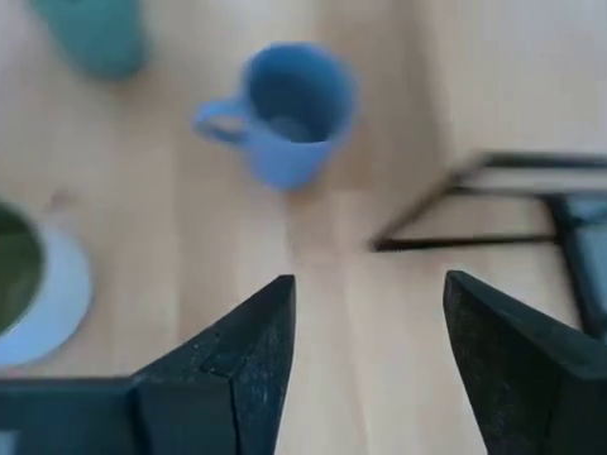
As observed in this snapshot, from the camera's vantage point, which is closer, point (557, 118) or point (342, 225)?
point (557, 118)

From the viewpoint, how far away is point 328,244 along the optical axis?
1.222ft

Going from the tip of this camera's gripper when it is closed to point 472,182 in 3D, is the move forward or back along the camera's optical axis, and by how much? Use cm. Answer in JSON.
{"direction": "forward", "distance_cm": 12.7}

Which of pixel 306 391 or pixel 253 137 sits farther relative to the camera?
pixel 306 391

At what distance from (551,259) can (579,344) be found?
0.412 m

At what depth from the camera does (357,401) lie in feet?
1.104

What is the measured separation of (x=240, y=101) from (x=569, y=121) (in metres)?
0.234

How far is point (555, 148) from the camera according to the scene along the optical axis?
0.885ft

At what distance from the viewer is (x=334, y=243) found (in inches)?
14.73

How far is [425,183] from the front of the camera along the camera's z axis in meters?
0.413

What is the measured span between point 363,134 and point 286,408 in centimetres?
26.4

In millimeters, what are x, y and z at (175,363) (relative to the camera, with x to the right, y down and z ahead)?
(-19, 21, 64)

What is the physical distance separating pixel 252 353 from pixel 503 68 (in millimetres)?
294

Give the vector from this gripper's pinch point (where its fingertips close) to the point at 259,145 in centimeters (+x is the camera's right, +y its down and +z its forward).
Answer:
(-4.9, -7.9, 20.1)

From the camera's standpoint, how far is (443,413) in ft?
1.139

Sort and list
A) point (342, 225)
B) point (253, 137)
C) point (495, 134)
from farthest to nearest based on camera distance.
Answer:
point (342, 225) → point (253, 137) → point (495, 134)

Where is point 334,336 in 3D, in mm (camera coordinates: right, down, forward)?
(27, 93, 349)

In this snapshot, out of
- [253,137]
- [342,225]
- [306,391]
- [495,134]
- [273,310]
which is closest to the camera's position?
[273,310]

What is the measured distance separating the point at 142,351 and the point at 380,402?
19.4cm

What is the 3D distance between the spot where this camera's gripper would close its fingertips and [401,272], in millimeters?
281

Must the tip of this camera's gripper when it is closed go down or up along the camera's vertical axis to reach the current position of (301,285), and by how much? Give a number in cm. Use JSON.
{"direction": "down", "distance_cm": 3.1}

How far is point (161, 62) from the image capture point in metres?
0.394

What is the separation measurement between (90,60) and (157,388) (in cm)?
37.4

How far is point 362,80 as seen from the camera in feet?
1.428

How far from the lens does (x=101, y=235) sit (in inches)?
13.25

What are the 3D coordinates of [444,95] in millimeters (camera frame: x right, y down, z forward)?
(92, -86, 263)

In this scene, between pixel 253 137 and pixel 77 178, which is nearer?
pixel 253 137
